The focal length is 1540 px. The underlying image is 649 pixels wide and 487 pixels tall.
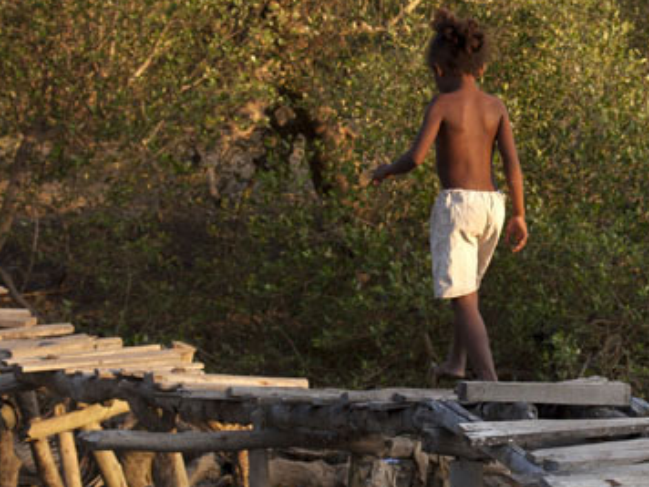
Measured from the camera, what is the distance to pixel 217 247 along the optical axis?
13.4 metres

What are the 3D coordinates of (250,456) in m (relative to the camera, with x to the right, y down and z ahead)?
(-0.38, 1.12, 8.15)

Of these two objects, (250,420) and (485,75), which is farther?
(485,75)

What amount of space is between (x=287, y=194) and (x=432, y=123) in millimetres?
5385

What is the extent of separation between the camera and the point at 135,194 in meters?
13.2

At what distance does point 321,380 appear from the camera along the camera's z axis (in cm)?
1221

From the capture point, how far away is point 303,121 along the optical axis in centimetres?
1465

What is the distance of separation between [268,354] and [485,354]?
5.19 metres

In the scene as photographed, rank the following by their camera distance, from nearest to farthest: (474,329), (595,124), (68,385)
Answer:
(474,329), (68,385), (595,124)

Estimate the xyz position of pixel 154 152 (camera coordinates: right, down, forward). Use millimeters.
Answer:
(-1375, -742, 12960)

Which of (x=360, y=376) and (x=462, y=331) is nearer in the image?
(x=462, y=331)

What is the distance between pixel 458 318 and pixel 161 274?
271 inches

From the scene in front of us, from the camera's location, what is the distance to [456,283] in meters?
7.19

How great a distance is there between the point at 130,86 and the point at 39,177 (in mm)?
1361

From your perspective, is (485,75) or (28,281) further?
(28,281)

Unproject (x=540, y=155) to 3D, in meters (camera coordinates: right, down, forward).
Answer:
(1.57, -0.64, 11.13)

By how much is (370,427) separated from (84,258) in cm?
730

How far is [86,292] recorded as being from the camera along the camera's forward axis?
1573 centimetres

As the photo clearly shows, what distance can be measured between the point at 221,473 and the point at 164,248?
12.0 ft

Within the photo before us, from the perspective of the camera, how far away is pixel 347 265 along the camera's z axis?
11724mm

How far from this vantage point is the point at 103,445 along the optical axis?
797cm

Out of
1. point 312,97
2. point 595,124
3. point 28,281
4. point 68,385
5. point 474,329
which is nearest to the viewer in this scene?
point 474,329

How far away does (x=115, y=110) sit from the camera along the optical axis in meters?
12.5
